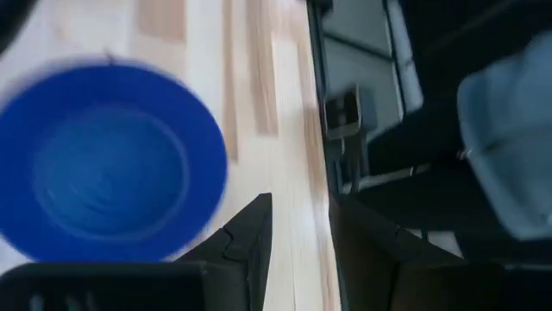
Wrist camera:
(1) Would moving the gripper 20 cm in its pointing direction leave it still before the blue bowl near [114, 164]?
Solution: No.
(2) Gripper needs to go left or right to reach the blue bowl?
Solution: left
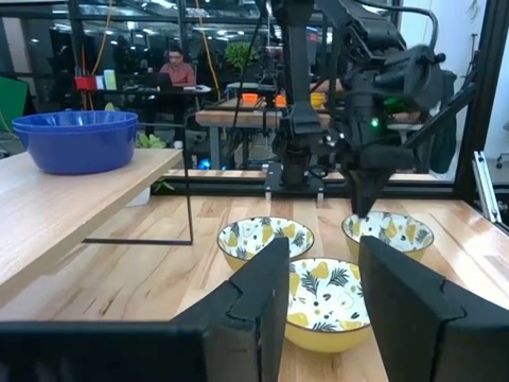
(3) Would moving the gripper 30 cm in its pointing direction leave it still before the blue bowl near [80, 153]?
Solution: No.
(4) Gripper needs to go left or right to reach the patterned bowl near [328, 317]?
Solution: right
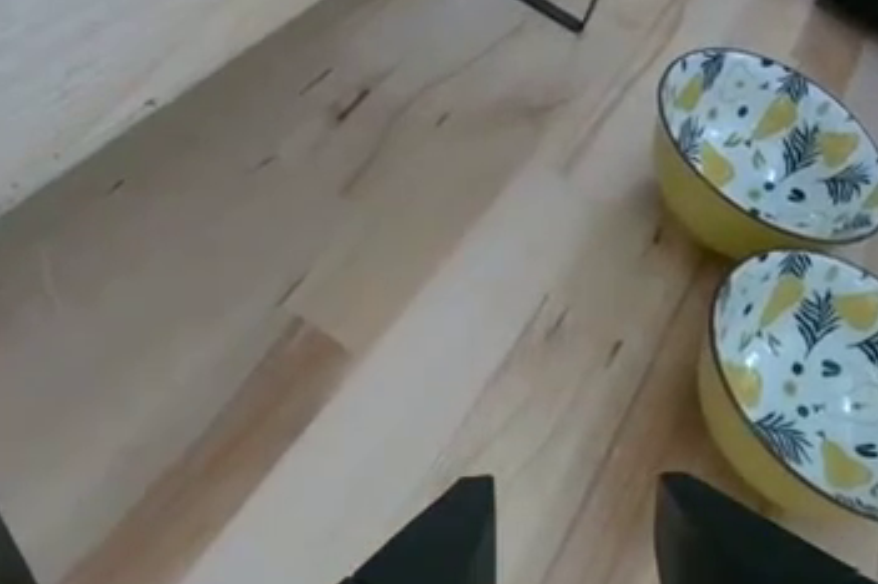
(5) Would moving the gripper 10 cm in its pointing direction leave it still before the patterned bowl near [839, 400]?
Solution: Yes.
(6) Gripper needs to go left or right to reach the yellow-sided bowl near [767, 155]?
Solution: right
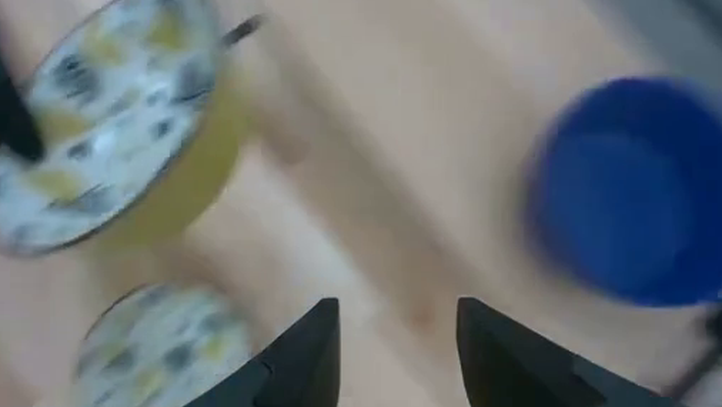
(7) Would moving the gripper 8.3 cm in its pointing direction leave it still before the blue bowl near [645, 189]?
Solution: Yes.
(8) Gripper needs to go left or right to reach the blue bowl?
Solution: right
